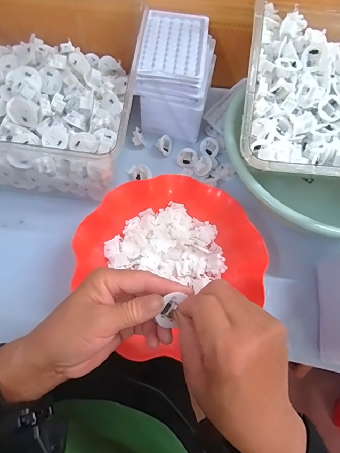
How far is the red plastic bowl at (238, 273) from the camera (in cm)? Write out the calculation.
Opposite edges: (74, 267), (267, 267)
True size ≈ 24.6 cm
Apparent size = 267 - 74 = 193 px
Focal length ≈ 300 px
Depth = focal length × true size / apparent size = 300 × 24.6 / 193 = 38.2 cm
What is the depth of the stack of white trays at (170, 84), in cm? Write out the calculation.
Opposite edges: (186, 14), (161, 135)
True size ≈ 19.9 cm
Apparent size = √((186 - 161)² + (135 - 14)²) = 124 px
Depth = focal length × true size / apparent size = 300 × 19.9 / 124 = 48.1 cm
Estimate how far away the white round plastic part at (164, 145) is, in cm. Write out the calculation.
Opposite edges: (165, 134), (165, 156)
True size ≈ 3.6 cm
Apparent size = 156 - 134 = 22 px
Depth = focal length × true size / apparent size = 300 × 3.6 / 22 = 49.1 cm
